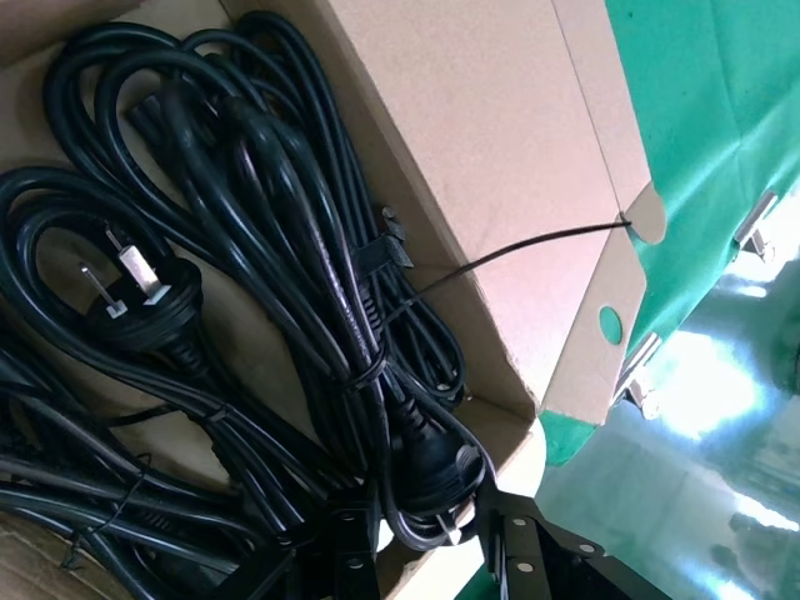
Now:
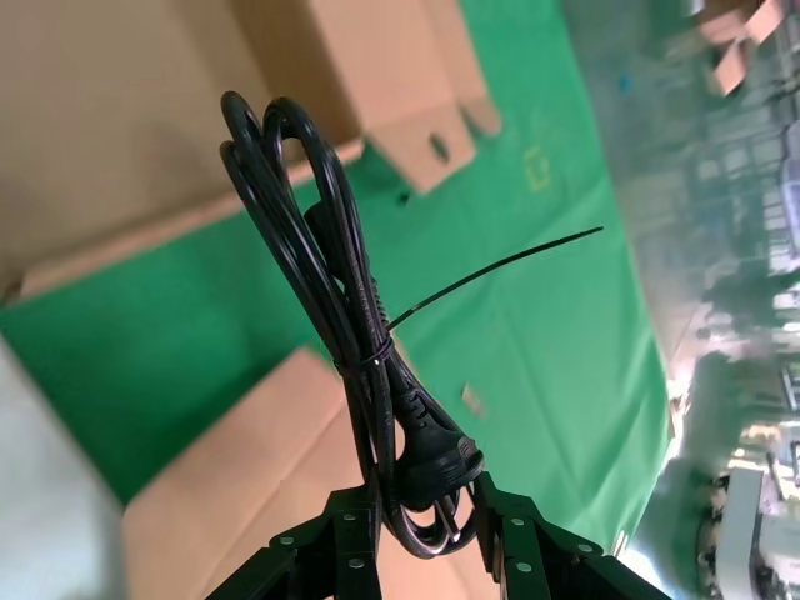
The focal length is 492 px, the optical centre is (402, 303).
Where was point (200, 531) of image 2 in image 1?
out of view
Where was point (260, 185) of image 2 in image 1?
moved
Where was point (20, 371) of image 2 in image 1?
out of view
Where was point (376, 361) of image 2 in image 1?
moved
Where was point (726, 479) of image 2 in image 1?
out of view
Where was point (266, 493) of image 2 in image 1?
out of view
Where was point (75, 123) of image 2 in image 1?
out of view
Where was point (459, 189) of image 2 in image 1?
out of view
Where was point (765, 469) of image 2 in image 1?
out of view
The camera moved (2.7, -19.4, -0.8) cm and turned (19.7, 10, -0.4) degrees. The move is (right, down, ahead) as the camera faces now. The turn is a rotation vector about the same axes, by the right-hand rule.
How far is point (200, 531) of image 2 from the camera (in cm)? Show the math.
In image 1: out of view, so can't triangulate
Estimated depth ≈ 20.3 cm
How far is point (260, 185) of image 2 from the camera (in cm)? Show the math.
In image 1: it moved, so can't triangulate
Estimated depth ≈ 12.5 cm
